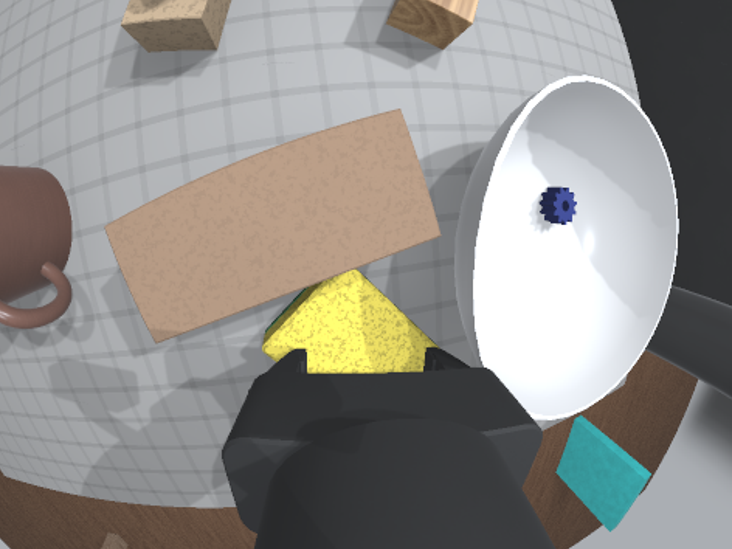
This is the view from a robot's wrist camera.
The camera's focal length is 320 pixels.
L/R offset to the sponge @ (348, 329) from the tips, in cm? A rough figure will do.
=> Best guess: 1cm to the left.
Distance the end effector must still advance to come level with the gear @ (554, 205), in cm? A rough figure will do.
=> Roughly 3cm.
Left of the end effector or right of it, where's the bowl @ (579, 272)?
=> I'd say right.
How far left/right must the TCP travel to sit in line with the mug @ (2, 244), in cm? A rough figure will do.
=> It comes to 18cm to the left.
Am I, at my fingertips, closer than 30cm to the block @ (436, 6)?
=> Yes
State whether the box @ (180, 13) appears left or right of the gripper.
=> left
